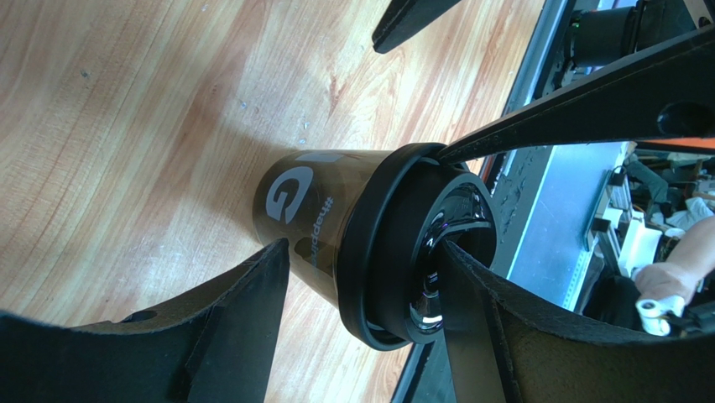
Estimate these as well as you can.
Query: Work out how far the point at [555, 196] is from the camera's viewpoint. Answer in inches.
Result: 21.7 in
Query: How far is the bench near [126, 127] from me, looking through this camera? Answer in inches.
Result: 5.9 in
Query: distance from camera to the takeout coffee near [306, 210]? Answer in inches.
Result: 6.0 in
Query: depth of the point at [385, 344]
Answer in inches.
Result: 5.3 in
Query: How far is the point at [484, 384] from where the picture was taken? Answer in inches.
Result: 3.4 in
